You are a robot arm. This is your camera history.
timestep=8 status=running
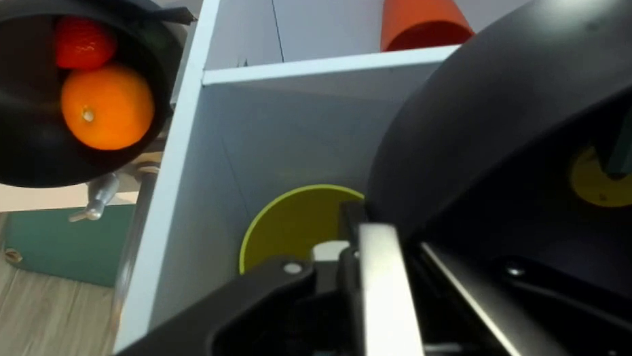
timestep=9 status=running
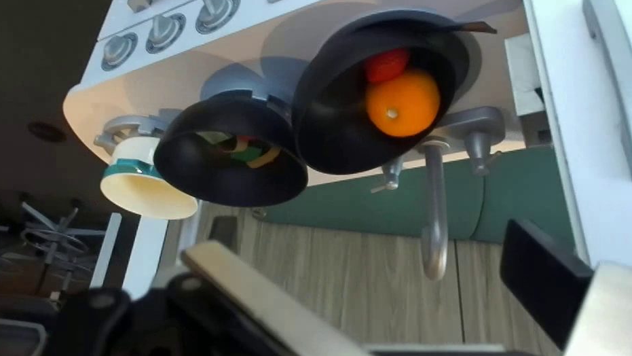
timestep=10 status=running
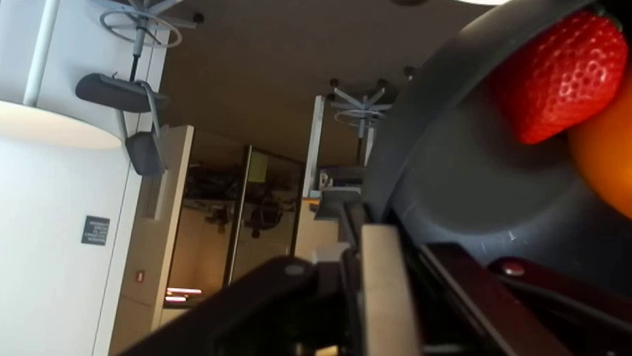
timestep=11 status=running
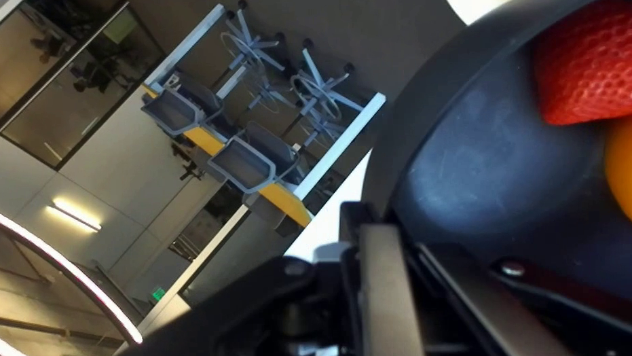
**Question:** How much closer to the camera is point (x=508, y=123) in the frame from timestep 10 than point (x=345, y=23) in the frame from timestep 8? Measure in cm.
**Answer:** 23.9 centimeters

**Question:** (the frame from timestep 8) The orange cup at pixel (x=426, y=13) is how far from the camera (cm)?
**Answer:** ~38.1 centimeters

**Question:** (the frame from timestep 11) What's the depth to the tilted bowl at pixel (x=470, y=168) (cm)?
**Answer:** ~22.3 centimeters

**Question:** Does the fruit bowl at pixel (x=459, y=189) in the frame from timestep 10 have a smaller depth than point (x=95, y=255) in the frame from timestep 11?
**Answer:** yes

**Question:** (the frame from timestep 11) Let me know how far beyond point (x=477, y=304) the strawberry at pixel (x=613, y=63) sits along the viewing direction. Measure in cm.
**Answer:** ~7.9 centimeters

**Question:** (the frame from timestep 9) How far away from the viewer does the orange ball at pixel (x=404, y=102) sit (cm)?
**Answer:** ~49.8 centimeters

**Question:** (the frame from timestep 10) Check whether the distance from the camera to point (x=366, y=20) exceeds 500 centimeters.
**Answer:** no

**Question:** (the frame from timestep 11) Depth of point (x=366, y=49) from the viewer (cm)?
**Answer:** ~319.6 centimeters

